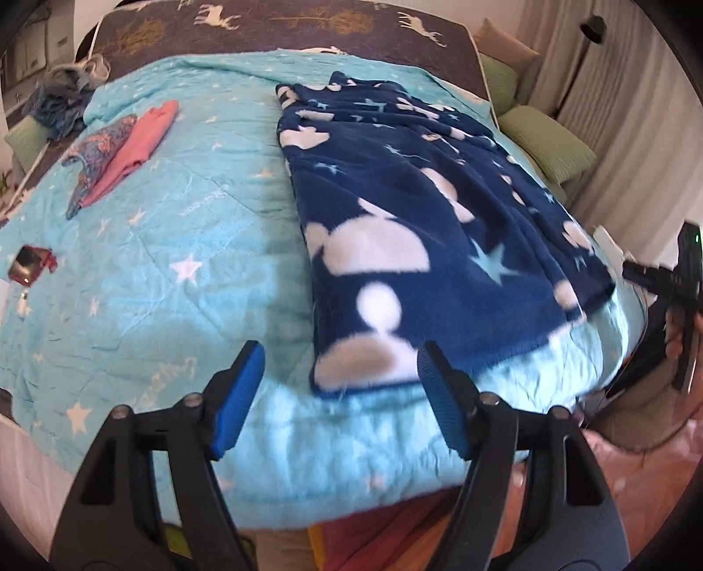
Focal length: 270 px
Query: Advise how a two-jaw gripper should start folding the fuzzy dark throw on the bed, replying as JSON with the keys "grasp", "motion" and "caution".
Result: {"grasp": "pinch a near corner of the throw", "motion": "lift gently and bring the corner over towards the far end", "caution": "avoid pinching the bedding underneath"}
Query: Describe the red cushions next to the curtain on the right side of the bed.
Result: The cushions beside the bed near the curtain aren't red; they are mostly green, with a pinkish one behind them.
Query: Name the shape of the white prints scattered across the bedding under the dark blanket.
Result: The clearest white prints on it are five-pointed stars.
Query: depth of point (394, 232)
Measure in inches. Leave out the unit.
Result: 6.6
